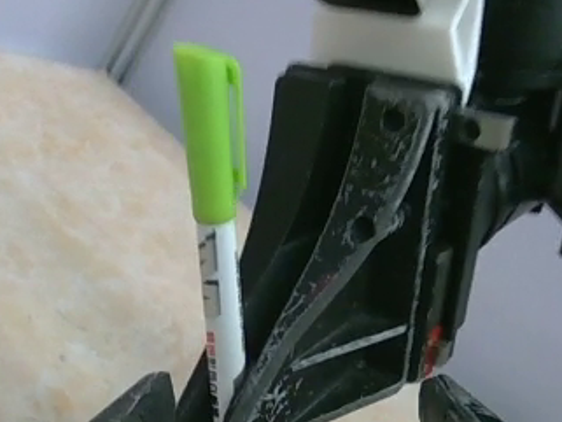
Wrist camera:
1. For my lab report, what is the width of the green cap at pixel [209, 74], in inches? Format: JSON
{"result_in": 0.6}
2. Camera distance of the green cap at pixel [209, 74], in inches? Format: JSON
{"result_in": 5.9}
3. Give me a length estimate for the green cap at pixel [209, 74]. Give it in inches. Format: JSON
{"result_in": 1.6}
